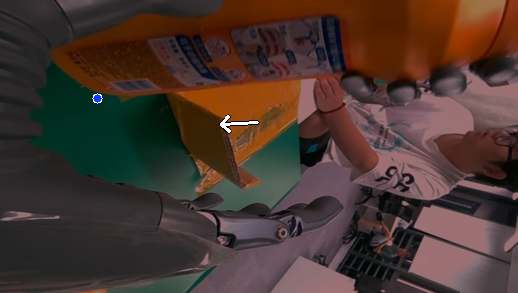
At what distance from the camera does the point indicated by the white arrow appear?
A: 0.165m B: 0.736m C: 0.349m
C
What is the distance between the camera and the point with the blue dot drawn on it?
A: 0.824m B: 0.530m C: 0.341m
C
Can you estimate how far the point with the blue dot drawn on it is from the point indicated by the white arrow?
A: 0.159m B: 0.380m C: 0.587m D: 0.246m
A
